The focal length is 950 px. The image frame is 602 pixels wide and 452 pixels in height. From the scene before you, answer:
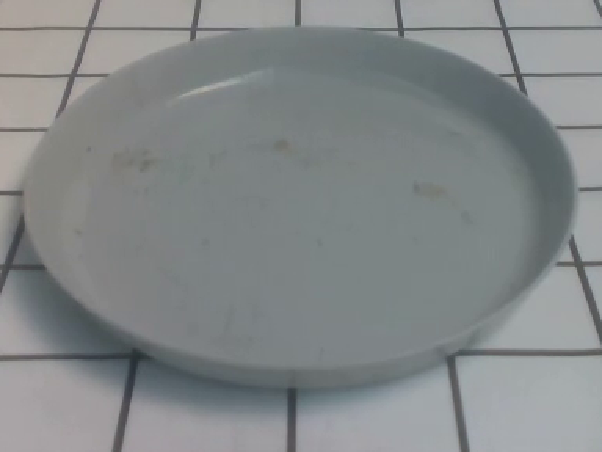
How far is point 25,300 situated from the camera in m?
0.322

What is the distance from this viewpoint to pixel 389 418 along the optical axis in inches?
11.11

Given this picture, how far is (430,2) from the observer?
47.7cm

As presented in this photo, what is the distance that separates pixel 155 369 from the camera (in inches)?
11.74

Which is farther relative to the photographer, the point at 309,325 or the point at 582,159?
the point at 582,159

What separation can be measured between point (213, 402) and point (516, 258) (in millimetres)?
117

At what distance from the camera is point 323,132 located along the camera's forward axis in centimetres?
39.0

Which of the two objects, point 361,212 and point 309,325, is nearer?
point 309,325

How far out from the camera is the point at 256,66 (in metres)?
0.420

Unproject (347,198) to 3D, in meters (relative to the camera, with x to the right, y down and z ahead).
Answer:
(0.017, -0.010, 0.357)

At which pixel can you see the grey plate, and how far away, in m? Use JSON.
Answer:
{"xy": [303, 193], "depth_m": 0.359}

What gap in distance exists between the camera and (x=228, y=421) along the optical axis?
0.283m

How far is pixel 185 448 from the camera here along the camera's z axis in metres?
0.276

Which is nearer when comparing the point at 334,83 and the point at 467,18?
the point at 334,83

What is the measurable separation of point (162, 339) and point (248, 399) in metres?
0.032

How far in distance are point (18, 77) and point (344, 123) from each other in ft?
0.485

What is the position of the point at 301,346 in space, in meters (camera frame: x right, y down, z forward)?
(0.000, 0.038, 0.301)

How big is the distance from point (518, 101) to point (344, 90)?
7.7cm
